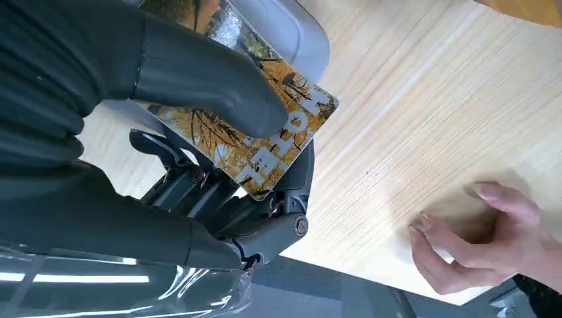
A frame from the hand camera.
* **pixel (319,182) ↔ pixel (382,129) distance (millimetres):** 69
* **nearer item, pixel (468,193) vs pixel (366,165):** pixel (366,165)
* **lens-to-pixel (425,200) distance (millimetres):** 281
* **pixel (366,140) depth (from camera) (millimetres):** 227
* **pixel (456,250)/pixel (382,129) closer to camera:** pixel (382,129)
